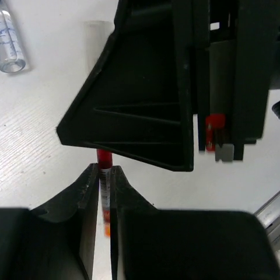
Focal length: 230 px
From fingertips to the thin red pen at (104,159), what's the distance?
The gap is 0.8cm.
